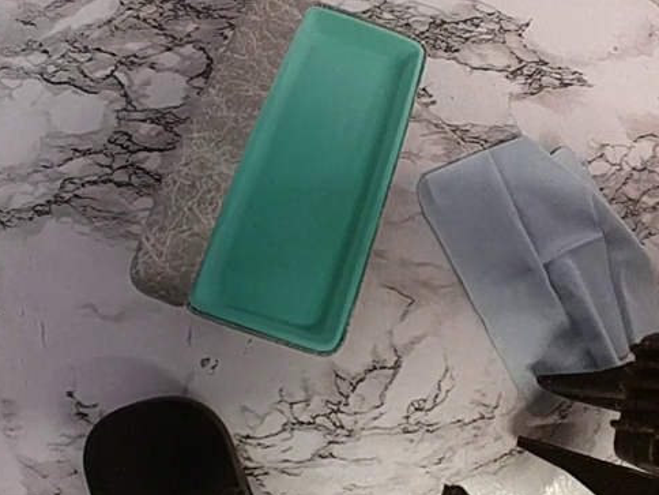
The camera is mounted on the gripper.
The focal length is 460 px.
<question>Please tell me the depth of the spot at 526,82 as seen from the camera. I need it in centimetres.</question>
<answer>24.4 centimetres</answer>
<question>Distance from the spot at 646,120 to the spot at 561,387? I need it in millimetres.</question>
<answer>204 millimetres</answer>
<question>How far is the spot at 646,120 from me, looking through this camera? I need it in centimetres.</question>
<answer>26.0 centimetres</answer>
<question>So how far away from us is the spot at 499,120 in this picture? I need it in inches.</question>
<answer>9.2 inches</answer>
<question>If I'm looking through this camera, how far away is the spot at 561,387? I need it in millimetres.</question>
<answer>189 millimetres</answer>
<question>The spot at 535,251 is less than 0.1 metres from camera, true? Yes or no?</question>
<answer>no</answer>
